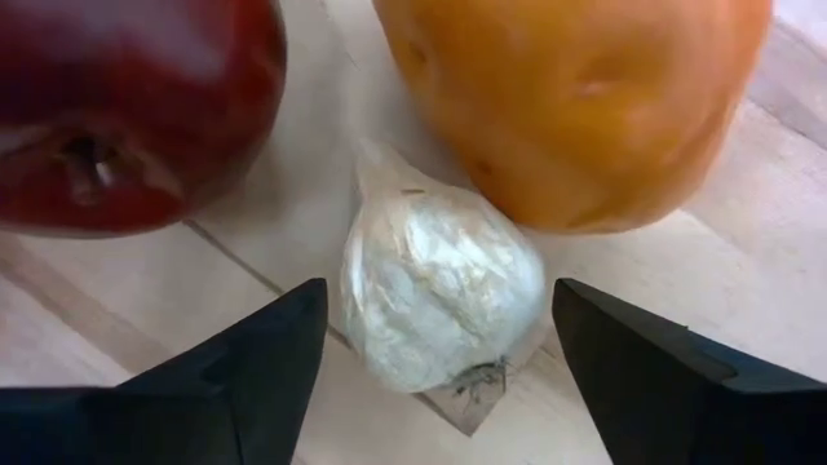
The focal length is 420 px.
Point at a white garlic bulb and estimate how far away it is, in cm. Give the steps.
Location: (443, 279)
Opposite edges: (344, 261), (544, 288)
Size in the image = sqrt((544 - 344)^2 + (288 - 261)^2) = 202 px
Physical size ≈ 4.0 cm
Depth = focal length * physical size / size in the image = 420 * 4.0 / 202 = 8.3 cm
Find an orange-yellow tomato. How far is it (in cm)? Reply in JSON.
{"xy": [578, 92], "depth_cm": 6.2}
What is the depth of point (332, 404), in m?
0.119
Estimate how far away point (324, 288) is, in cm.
10.4
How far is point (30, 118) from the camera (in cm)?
6.0
